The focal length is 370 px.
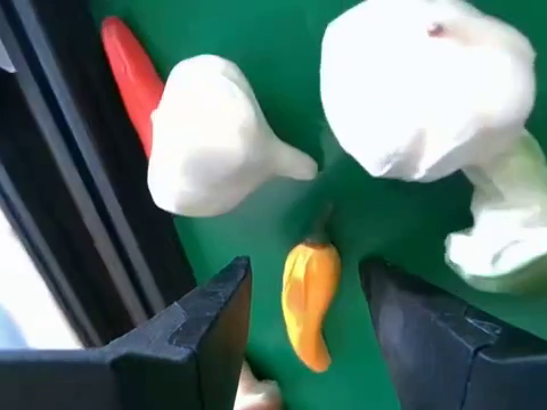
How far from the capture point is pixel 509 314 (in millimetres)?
95

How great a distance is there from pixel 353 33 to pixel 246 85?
3.0cm

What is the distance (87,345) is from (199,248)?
9.3cm

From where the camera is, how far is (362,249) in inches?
4.15

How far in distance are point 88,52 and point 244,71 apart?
0.048 meters

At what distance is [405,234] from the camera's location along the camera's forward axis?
9.8 cm

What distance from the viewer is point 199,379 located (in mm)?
60

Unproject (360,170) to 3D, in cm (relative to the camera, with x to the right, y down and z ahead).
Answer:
(2.3, -0.9, 9.5)

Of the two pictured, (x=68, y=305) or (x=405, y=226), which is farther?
(x=68, y=305)

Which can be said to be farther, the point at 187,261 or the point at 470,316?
the point at 187,261

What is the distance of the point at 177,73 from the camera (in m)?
0.084

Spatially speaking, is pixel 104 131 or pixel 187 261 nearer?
pixel 104 131

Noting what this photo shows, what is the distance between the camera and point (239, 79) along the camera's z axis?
0.084 m

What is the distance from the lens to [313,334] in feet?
0.378

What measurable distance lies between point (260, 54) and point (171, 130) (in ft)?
0.104

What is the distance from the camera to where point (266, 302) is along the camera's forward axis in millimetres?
133

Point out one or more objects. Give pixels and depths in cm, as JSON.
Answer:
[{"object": "small orange pepper", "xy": [308, 305], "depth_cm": 11.0}, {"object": "red pepper", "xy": [131, 80], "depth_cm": 10.3}]

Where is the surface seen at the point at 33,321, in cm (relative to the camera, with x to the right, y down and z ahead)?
(-16.0, 7.8, 24.4)
